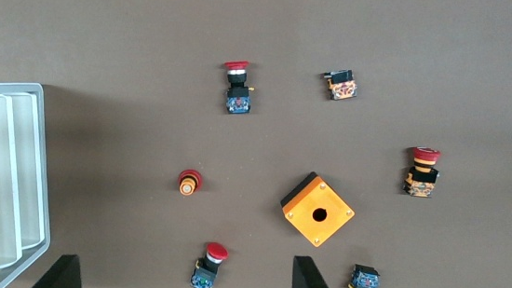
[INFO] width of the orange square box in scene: 8.8 cm
